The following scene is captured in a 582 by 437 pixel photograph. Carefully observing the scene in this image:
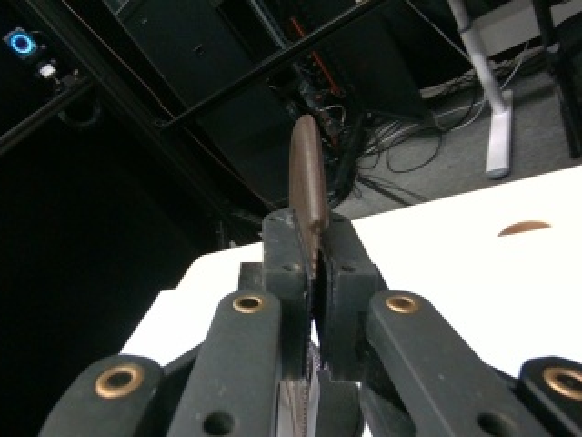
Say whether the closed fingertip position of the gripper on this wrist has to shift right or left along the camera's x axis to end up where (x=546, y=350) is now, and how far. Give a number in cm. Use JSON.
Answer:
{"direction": "right", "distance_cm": 16.3}

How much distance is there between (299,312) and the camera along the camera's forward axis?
0.083m

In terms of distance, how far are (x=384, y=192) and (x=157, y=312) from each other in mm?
1232

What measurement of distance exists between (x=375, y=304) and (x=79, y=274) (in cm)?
142.3

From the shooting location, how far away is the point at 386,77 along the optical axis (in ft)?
5.514

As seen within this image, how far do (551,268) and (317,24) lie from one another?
1832mm

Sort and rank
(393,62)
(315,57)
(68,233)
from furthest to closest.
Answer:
(315,57) > (393,62) > (68,233)

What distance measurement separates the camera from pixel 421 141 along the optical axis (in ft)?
5.932

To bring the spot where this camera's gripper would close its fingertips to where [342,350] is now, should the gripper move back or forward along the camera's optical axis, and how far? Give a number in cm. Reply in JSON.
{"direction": "back", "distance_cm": 2.9}

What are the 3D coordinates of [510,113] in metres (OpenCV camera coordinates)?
(0.830, -0.397, 1.537)

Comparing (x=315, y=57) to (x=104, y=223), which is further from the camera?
(x=315, y=57)

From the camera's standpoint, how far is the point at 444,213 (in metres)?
0.443

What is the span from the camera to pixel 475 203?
1.404 ft

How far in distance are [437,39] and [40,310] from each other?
1.800m

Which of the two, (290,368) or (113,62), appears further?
(113,62)

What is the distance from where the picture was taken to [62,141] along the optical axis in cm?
130.3

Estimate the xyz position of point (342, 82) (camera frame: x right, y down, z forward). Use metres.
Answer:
(0.260, -0.687, 2.016)

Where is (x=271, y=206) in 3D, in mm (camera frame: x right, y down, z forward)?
(-88, -53, 1786)

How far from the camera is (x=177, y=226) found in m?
1.646

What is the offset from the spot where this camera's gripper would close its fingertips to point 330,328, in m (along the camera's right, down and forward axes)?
(0.005, 0.017, -0.029)

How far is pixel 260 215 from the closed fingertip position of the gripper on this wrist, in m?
1.664

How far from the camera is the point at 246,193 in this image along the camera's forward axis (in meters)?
1.707

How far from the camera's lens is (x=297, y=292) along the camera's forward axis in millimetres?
82

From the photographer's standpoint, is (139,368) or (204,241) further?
(204,241)

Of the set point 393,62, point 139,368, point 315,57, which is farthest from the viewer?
point 315,57

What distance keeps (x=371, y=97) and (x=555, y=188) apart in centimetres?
164.5

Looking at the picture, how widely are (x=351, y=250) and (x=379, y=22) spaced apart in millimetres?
1604
